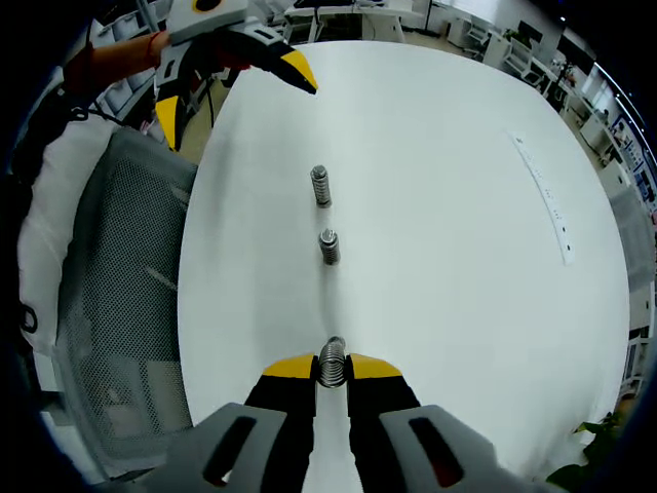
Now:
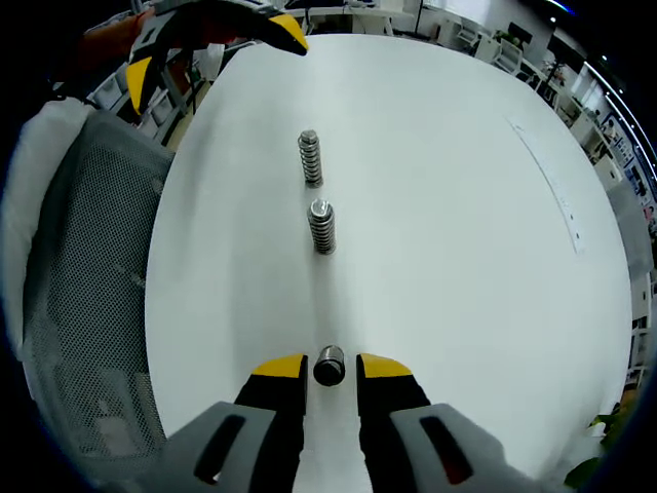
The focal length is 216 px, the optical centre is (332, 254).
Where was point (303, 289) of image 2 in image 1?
[313, 293]
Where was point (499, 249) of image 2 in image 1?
[484, 261]
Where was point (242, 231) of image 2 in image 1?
[264, 244]
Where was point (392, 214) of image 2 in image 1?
[388, 232]
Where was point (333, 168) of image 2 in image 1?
[339, 191]
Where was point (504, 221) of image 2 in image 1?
[491, 236]
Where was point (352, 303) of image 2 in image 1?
[352, 305]
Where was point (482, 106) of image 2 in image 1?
[484, 119]
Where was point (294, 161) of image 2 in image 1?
[306, 184]
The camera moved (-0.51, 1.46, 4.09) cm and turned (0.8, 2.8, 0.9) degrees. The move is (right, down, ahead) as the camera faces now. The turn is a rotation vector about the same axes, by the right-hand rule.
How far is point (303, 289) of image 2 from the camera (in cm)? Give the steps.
Match in image 1: (313, 293)
Lens distortion: small
Corrected for the turn = (313, 293) rotated by (-0.8, -2.8, -0.9) degrees = (303, 297)
Disparity in y = 297 − 289 = 8 px, too small to triangulate
Depth ≈ 16.3 cm
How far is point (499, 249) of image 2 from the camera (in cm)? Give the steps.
Match in image 1: (484, 261)
Lens distortion: too large to triangulate
Depth ≈ 17.1 cm
